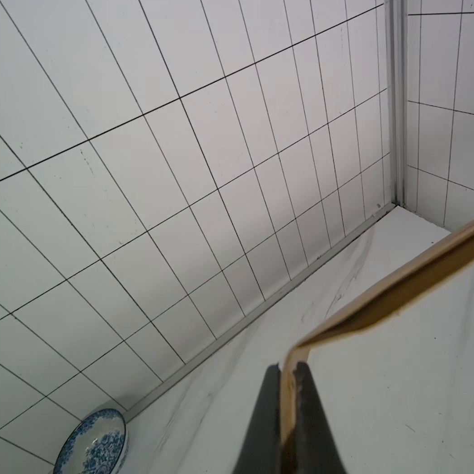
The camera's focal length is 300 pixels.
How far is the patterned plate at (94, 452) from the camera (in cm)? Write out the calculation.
Actual span ≈ 10.7 cm
Edge pixels: (66, 441), (127, 441)
Apparent span = 127 - 66 = 61 px
Depth = focal length · actual span / apparent span = 300 · 10.7 / 61 = 52.6 cm
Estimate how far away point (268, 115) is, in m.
0.537
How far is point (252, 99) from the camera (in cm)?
50.8
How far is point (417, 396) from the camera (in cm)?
48.3
